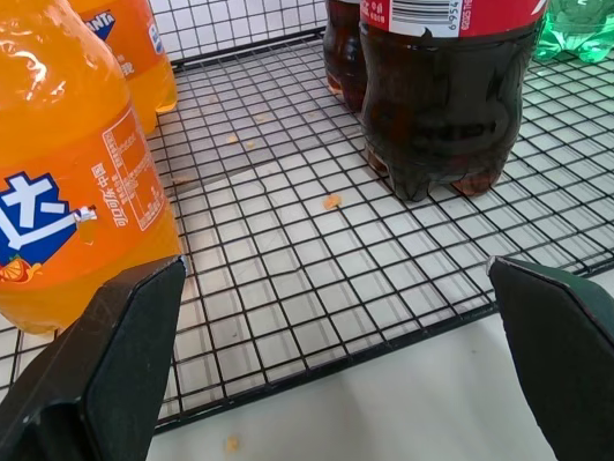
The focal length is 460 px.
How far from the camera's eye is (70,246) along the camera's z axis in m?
0.128

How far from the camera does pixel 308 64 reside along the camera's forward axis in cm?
34.2

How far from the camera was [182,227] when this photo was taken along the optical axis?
8.26 inches

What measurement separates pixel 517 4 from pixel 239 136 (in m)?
0.165

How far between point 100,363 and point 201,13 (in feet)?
1.210

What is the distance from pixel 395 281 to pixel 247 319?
0.185 feet

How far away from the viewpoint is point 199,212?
21.7cm

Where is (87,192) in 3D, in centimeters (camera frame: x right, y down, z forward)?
(-6.1, -1.1, 12.5)

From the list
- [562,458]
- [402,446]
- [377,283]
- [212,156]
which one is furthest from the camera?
[212,156]

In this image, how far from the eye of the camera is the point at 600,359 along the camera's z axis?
0.067m

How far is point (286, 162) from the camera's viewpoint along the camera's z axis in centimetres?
24.4

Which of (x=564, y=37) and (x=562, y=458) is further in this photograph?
(x=564, y=37)

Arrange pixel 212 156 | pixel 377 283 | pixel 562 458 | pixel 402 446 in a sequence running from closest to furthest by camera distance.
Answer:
pixel 562 458 < pixel 402 446 < pixel 377 283 < pixel 212 156

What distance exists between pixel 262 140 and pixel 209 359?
14.8 cm

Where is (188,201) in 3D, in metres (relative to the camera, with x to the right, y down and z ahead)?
(-0.058, -0.014, 0.225)

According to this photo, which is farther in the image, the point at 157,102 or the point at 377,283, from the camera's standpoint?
the point at 157,102

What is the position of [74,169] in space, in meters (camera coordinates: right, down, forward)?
(-0.062, -0.016, 0.121)

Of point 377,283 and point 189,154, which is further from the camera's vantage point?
point 189,154

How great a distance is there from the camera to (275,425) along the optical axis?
131 millimetres

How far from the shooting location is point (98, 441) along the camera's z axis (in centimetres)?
6.1

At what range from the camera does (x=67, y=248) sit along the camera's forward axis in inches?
5.02

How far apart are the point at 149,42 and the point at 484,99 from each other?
0.575ft
